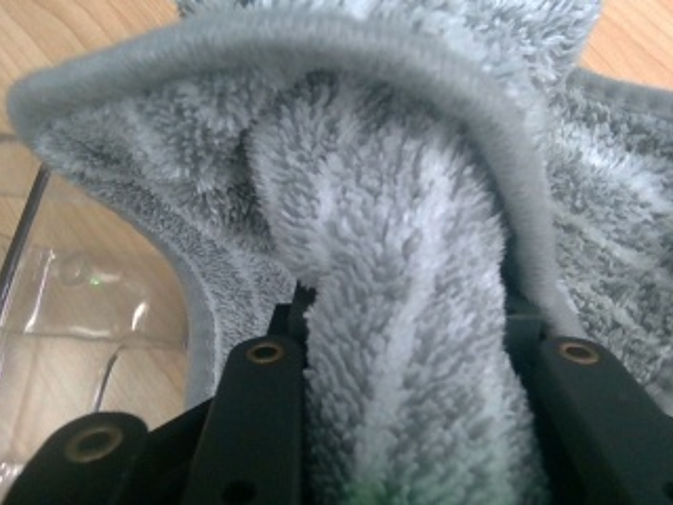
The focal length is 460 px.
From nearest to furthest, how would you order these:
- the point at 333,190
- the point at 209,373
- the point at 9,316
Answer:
1. the point at 333,190
2. the point at 209,373
3. the point at 9,316

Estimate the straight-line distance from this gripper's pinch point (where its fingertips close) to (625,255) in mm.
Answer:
62

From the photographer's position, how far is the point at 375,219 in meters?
0.072

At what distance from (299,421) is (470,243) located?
3.7 centimetres

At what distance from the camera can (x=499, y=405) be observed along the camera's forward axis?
6.7cm

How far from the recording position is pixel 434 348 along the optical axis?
0.221 ft

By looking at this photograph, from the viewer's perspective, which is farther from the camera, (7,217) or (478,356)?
(7,217)

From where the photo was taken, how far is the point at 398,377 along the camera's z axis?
6.6 centimetres

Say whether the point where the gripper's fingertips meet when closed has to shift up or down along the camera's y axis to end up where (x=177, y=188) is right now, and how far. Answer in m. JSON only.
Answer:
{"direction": "up", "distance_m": 0.020}

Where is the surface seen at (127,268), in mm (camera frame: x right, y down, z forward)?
(-102, 8, 227)

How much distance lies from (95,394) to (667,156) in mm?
236

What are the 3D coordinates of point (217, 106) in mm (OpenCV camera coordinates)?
(-21, -26, 81)

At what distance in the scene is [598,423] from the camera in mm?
56

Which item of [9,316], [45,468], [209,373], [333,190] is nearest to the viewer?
[45,468]

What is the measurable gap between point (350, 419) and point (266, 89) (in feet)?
0.180

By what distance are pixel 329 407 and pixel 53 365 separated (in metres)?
0.201

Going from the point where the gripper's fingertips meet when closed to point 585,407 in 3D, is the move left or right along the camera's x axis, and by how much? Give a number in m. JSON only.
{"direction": "right", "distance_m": 0.020}

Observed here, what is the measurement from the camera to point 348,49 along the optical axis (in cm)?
6.9

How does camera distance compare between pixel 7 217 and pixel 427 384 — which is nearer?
pixel 427 384

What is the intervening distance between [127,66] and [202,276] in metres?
0.083

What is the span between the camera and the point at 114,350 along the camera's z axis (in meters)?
0.219

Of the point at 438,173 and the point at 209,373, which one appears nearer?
the point at 438,173

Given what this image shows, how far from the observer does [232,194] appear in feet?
0.334

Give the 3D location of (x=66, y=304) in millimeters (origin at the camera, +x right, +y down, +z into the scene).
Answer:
(-130, 25, 224)

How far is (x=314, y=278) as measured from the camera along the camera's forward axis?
0.077 m

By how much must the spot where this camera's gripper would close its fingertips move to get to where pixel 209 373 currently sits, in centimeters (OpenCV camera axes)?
(-5.8, 3.7, 5.4)

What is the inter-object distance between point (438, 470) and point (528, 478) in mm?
14
